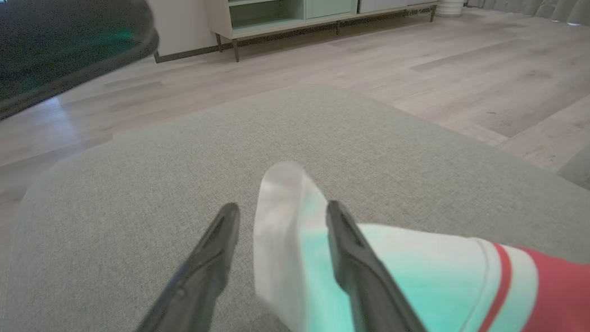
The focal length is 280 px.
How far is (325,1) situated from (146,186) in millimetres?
2122

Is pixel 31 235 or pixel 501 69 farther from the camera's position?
pixel 501 69

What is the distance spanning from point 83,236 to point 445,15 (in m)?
3.496

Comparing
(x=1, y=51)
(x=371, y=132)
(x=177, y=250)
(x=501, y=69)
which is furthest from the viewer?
(x=501, y=69)

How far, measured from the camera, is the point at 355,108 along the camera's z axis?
403 millimetres

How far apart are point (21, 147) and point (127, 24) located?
1606mm

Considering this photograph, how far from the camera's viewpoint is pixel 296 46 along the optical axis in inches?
84.57

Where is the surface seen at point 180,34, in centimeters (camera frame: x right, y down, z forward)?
(-79.0, -90.6, 193.3)

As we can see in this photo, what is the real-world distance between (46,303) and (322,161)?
0.819 ft

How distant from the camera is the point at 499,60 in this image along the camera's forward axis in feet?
5.674

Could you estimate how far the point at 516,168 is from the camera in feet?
0.914

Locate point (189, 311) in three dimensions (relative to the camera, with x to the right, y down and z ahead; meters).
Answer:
(-0.027, 0.037, 0.066)

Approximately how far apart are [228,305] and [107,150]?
0.293 m

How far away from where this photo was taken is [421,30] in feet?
7.868

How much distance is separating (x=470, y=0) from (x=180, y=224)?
4.206m

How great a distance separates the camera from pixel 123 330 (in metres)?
0.154

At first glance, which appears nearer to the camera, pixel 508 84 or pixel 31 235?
pixel 31 235

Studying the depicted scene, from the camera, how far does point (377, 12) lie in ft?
7.444

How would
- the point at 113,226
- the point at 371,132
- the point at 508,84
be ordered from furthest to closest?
1. the point at 508,84
2. the point at 371,132
3. the point at 113,226

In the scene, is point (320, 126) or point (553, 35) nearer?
point (320, 126)

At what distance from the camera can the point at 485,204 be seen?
0.223 m

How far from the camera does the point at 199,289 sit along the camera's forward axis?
0.072 metres

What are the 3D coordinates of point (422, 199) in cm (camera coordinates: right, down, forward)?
(10.2, 2.7, 22.7)
